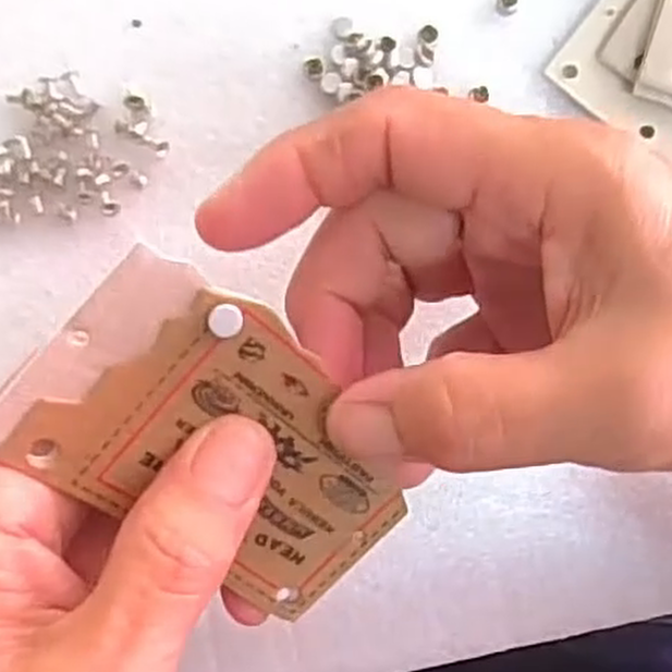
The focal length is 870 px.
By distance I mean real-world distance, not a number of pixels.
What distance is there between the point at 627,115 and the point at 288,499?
16.5 cm

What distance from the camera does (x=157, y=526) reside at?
170 mm

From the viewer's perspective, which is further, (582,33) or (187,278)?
(582,33)

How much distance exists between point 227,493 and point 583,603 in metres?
0.130

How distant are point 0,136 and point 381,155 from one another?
147 millimetres

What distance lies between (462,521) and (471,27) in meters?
0.153

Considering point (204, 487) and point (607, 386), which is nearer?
point (607, 386)

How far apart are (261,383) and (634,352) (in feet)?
0.253

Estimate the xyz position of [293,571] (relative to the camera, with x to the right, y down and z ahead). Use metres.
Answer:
(-0.010, 0.056, 0.204)

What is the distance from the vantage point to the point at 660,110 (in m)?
0.272

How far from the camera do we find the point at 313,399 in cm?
19.0

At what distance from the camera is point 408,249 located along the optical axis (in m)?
0.199

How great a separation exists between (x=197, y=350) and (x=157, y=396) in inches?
0.51

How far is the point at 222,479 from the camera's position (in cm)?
18.0

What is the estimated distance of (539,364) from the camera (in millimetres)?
165

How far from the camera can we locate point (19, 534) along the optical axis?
0.575 feet

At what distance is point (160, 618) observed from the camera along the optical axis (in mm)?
167

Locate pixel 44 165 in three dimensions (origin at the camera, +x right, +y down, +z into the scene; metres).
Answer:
(-0.085, -0.049, 0.278)

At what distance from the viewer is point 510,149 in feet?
0.568

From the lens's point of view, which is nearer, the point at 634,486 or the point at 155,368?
the point at 155,368

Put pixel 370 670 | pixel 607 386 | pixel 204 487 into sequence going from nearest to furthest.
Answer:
pixel 607 386 → pixel 204 487 → pixel 370 670

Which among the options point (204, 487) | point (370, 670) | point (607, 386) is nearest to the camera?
point (607, 386)

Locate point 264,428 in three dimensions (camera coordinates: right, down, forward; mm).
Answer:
(-15, 20, 189)
